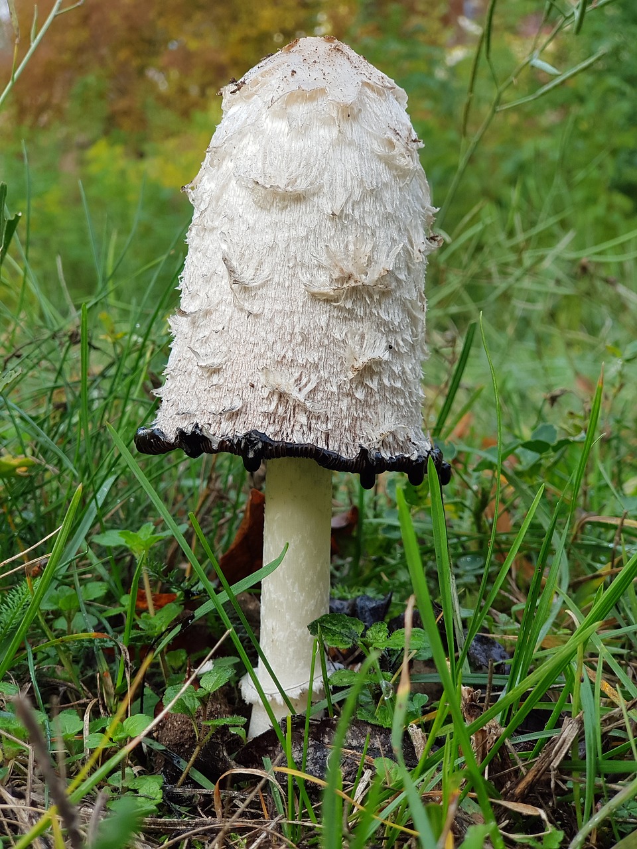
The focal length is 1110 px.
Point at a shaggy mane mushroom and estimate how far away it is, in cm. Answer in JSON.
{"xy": [303, 318], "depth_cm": 24.7}
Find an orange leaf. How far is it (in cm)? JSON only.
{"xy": [246, 542], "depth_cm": 30.9}
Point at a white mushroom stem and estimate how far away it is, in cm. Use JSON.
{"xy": [292, 584], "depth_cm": 28.0}
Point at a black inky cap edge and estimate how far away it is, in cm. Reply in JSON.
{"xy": [275, 450], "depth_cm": 24.2}
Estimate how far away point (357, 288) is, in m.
0.249
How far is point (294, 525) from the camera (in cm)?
27.6
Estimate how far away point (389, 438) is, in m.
0.254
